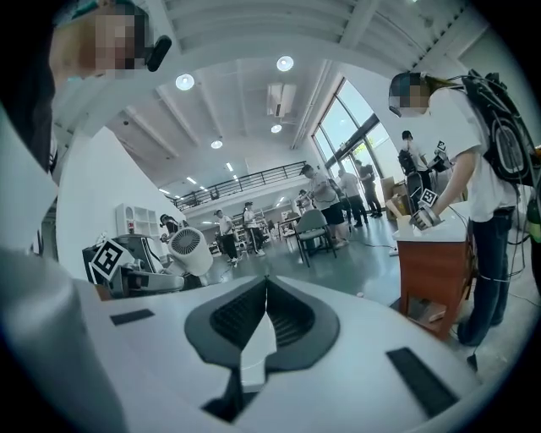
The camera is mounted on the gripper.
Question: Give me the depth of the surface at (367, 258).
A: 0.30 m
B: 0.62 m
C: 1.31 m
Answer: C

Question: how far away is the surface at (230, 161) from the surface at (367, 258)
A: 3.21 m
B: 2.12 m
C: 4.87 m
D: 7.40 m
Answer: D

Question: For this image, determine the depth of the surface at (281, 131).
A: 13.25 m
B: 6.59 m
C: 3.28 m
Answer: B

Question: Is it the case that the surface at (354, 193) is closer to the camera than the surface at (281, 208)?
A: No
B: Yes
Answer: B

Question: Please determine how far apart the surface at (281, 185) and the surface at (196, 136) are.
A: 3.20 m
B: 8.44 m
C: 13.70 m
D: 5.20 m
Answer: D

